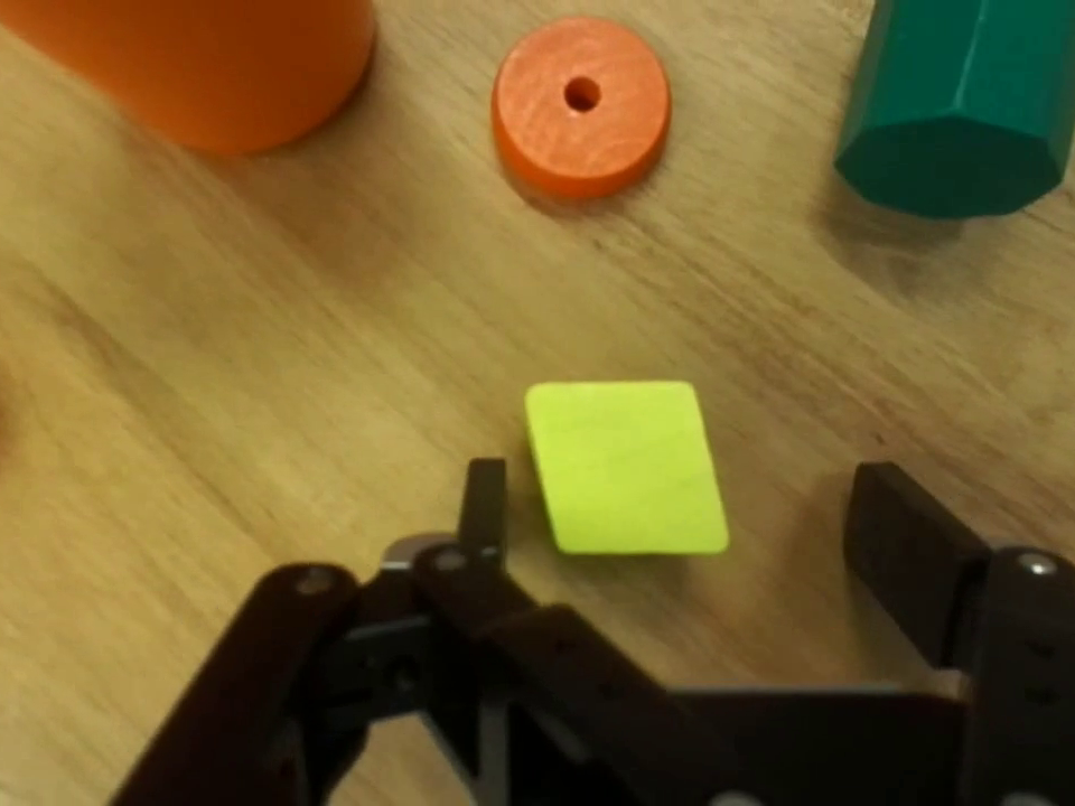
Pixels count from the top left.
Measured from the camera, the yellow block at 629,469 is 13.3 cm away.
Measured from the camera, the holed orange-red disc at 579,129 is 16.6 cm away.
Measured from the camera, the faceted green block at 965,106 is 13.9 cm away.
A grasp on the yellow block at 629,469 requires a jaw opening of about 2.9 cm.
